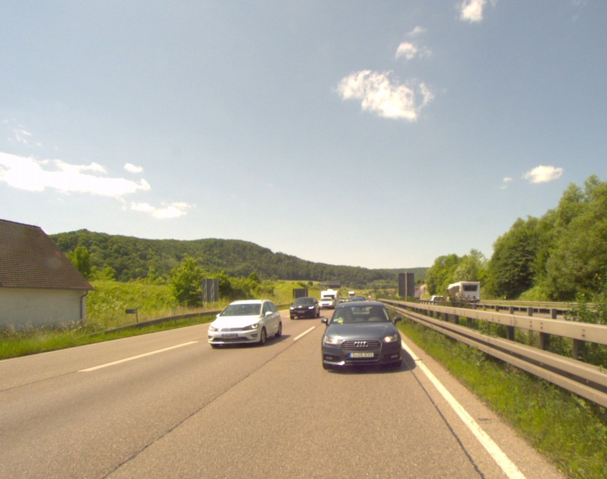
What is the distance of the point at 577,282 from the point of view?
3659cm

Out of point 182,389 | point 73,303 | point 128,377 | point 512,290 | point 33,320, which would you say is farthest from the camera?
point 512,290

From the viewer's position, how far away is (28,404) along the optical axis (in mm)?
7101

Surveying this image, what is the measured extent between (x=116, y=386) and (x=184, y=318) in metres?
18.6

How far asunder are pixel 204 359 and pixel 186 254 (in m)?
31.3

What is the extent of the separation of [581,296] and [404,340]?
34.3 metres

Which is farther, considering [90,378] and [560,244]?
[560,244]

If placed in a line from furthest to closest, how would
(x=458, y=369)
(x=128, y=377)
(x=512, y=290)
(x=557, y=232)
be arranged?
(x=512, y=290)
(x=557, y=232)
(x=128, y=377)
(x=458, y=369)

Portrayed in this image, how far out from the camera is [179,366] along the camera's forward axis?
1024cm

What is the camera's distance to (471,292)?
38.4m

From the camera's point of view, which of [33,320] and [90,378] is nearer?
[90,378]

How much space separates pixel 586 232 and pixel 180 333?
129 feet

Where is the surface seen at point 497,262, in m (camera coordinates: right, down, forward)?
(31.80, 3.68, 58.44)

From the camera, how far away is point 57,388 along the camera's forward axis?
27.6ft

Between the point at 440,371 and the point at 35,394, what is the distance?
8.03m

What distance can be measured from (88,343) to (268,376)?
1207 cm

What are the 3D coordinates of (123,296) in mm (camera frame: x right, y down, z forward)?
(-16677, 5804, 39204)

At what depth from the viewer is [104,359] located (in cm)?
1251

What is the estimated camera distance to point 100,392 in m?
7.70

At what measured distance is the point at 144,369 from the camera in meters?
10.1

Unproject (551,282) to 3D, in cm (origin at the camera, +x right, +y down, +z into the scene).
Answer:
(2858, 484, 4011)

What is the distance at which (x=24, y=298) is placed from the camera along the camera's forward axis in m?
23.5
